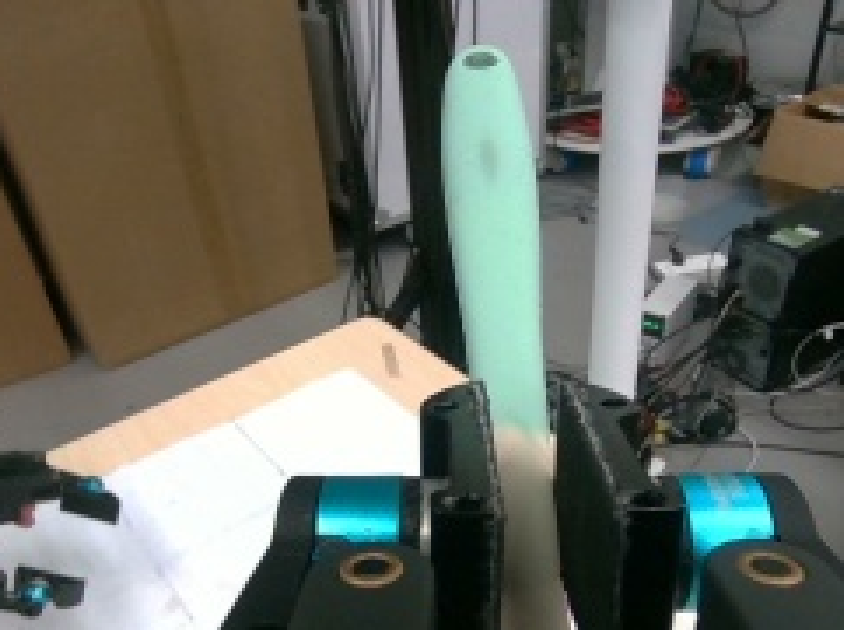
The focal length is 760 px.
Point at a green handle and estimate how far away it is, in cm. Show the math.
Position in the image: (485, 229)
Endpoints: (451, 245), (538, 239)
Apparent size = sqrt((538 - 451)**2 + (245 - 239)**2) = 87 px
True size ~ 1.7 cm
Depth = focal length * true size / apparent size = 760 * 1.7 / 87 = 14.9 cm
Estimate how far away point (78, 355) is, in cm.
207.4
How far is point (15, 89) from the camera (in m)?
1.574
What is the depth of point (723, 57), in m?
3.121
